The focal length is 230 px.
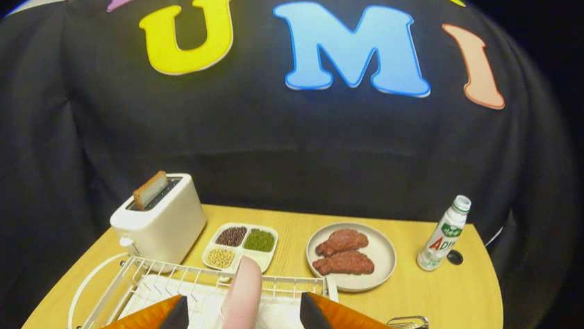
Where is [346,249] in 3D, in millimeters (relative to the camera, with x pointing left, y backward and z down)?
(-127, -457, 204)

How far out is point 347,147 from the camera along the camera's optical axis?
1.850 ft

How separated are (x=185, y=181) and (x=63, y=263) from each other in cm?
76.6

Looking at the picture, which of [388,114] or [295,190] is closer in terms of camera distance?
[388,114]

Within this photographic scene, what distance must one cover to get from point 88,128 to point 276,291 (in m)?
0.900

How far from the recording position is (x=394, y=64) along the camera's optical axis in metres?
0.457

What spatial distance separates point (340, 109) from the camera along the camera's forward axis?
1.729 feet

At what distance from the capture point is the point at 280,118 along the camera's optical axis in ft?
1.819

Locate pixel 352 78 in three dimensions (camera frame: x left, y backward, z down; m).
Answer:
(-0.148, -0.491, -0.234)

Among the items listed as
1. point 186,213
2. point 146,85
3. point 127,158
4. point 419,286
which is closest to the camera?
point 419,286

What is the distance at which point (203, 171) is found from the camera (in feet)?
2.104

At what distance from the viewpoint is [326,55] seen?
474 mm

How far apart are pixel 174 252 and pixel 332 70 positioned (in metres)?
0.586

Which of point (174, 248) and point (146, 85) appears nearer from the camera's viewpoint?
point (174, 248)

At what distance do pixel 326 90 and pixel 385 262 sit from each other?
0.458 m

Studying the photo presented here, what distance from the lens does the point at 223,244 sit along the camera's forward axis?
1.556 ft

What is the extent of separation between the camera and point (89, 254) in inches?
15.65

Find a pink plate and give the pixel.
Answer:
(233,323)
